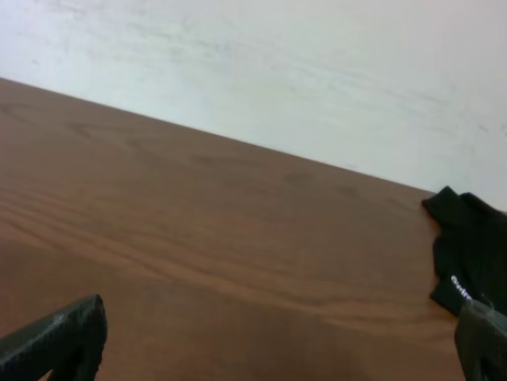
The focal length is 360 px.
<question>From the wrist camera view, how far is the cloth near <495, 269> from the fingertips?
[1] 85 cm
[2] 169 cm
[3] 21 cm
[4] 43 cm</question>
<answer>[4]</answer>
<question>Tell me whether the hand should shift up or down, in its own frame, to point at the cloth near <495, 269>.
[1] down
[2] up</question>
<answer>[1]</answer>
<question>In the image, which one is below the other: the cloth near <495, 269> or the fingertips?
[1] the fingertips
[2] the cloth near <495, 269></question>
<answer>[1]</answer>
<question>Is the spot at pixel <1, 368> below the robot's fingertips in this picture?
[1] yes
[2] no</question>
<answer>[1]</answer>
